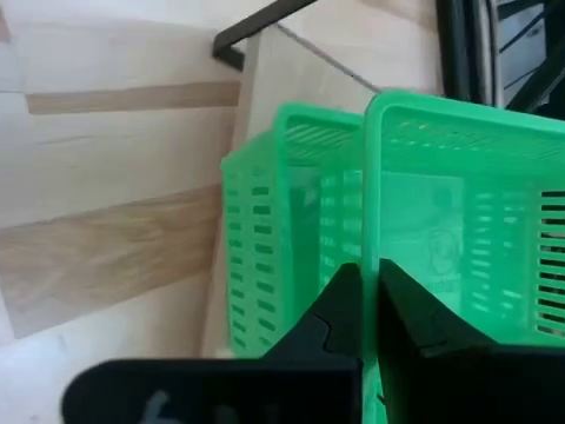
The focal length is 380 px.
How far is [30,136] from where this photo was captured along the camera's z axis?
0.562 ft

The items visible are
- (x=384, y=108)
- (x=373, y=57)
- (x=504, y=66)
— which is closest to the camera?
(x=384, y=108)

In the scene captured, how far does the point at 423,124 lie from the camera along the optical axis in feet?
0.369

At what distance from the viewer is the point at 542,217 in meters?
0.187

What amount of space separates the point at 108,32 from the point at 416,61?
0.969 ft

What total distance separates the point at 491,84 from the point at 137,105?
0.420 meters

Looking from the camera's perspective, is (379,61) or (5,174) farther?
(379,61)

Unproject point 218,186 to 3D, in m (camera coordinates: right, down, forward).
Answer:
(-0.037, -0.015, 0.230)

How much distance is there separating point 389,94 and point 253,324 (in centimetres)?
10.8

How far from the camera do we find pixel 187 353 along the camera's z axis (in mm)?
218

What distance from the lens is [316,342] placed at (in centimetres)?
6.1

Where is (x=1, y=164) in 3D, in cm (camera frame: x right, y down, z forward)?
(-11.4, -1.9, 16.5)

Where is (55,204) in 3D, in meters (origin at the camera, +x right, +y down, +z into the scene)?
(-0.100, -0.003, 0.177)

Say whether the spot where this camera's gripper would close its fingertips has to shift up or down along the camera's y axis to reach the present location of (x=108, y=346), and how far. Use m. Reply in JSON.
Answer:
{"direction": "down", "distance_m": 0.046}

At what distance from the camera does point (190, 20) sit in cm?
21.7

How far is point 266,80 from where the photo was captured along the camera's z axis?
0.653 ft

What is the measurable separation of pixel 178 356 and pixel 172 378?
0.642 ft

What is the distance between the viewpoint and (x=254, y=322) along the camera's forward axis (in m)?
0.159

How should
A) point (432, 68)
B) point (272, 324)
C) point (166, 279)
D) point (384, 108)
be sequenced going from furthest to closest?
point (432, 68) > point (166, 279) > point (272, 324) > point (384, 108)

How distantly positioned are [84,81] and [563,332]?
26.1 cm

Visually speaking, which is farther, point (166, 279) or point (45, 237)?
point (166, 279)

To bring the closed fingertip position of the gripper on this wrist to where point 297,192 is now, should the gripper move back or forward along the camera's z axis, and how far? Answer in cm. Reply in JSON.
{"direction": "forward", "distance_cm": 5.8}

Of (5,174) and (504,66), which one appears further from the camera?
(504,66)

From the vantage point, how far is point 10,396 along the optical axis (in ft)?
0.548

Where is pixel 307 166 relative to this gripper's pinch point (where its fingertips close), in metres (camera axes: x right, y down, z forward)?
(-0.009, -0.039, 0.060)

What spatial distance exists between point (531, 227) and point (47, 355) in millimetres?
241

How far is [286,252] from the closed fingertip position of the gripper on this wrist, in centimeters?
3.8
